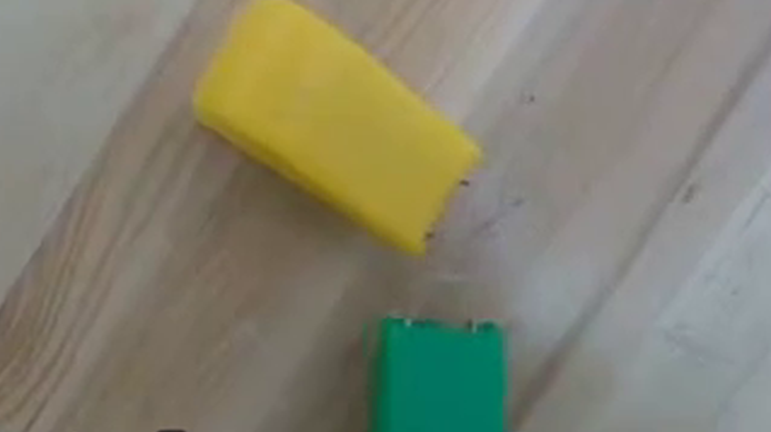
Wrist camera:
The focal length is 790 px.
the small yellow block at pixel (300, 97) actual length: 1.4 inches.
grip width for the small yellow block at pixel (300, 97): 0.7 inches.
